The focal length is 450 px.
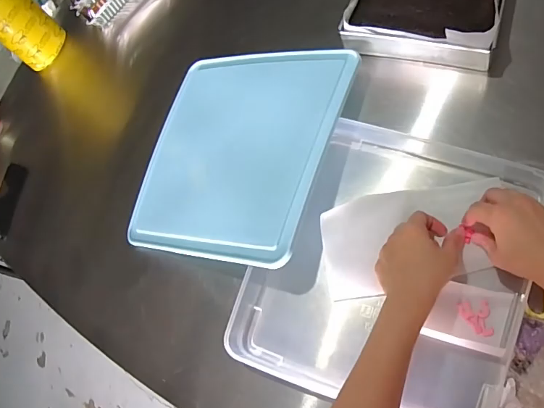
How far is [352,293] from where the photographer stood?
471mm

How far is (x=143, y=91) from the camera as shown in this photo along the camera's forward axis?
935 millimetres

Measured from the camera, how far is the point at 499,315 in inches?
16.30

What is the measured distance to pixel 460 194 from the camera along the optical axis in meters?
0.477

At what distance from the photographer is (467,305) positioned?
0.430 m

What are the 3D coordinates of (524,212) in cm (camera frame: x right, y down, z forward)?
(23.0, 0.5, 36.2)

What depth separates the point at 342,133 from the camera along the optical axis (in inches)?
21.43

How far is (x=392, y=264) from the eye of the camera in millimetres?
421

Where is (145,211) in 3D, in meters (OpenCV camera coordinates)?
(-0.184, 0.007, 0.622)

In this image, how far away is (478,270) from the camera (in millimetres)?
435

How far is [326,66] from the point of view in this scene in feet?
1.829

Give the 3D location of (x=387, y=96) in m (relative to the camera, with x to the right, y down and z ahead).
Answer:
(0.444, -0.438, 1.726)
